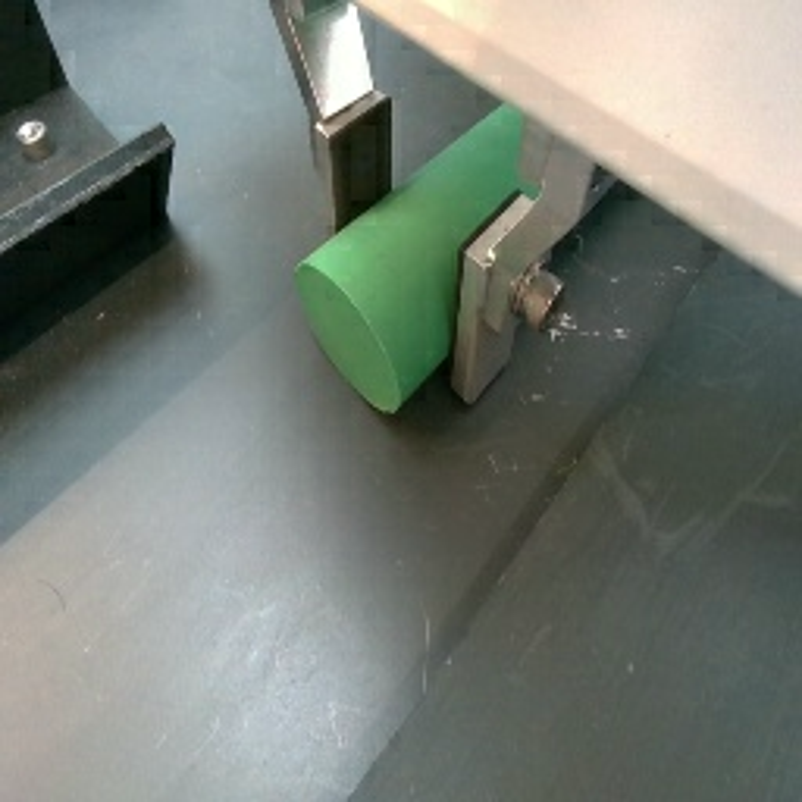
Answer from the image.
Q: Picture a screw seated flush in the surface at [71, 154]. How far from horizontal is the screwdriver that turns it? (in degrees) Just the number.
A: 89
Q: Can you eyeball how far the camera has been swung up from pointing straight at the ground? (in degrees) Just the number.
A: 34
